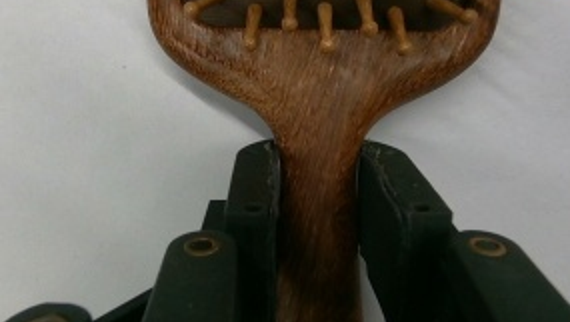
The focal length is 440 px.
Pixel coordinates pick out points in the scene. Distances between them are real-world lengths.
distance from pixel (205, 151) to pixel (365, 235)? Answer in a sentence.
The distance separating pixel (205, 151) and pixel (365, 235) is roughly 4.8 centimeters.

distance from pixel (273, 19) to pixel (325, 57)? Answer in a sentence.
The distance separating pixel (273, 19) and pixel (325, 57) is roughly 1.3 centimeters.

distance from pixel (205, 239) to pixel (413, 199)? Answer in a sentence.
The distance separating pixel (205, 239) and pixel (413, 199) is roughly 3.4 centimeters.

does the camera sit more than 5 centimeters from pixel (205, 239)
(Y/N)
Y

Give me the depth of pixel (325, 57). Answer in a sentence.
From the viewpoint of this photo, pixel (325, 57) is 8.6 centimeters away.

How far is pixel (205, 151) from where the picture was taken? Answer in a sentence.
The distance between the lens and pixel (205, 151) is 11.2 centimeters.

